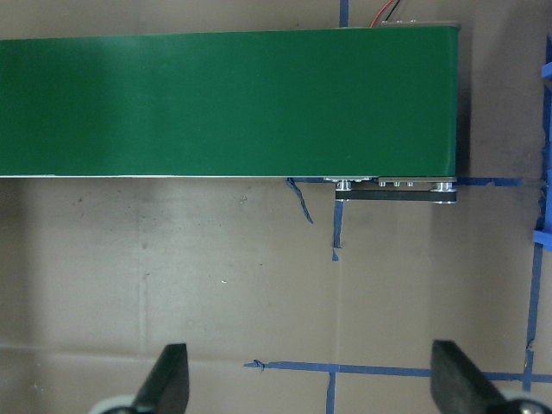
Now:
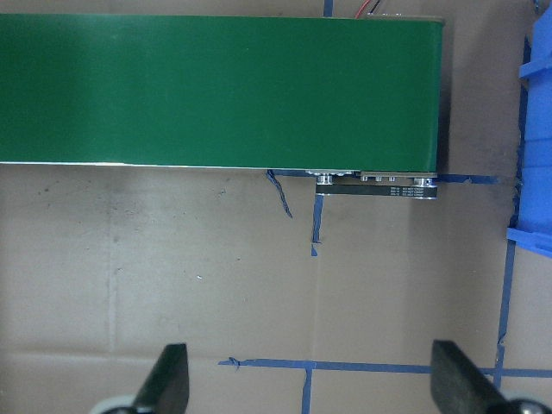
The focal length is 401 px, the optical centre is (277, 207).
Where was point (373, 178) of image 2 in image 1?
[392, 183]
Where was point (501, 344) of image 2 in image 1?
[530, 349]
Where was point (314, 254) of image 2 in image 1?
[335, 259]
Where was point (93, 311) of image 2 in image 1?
[124, 315]
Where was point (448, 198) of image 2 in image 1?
[470, 202]
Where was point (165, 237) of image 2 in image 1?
[190, 244]
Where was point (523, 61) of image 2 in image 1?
[546, 61]
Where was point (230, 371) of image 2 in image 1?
[255, 373]
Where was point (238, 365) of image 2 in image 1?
[263, 367]
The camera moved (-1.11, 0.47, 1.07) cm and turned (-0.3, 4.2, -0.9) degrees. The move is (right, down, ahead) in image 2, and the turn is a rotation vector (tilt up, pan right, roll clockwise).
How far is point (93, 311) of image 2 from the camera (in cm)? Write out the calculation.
Same point in image 1: (124, 315)
Lens distortion: small
Corrected for the turn = (124, 315) rotated by (0.3, -4.2, 0.9) degrees = (88, 313)
Parallax in x = 88 − 93 = -5 px, too small to triangulate
Estimated depth ≈ 49.6 cm
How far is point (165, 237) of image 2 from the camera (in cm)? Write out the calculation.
Same point in image 1: (190, 244)
Lens distortion: small
Corrected for the turn = (190, 244) rotated by (0.3, -4.2, 0.9) degrees = (158, 241)
Parallax in x = 158 − 165 = -7 px, too small to triangulate
Estimated depth ≈ 48.8 cm
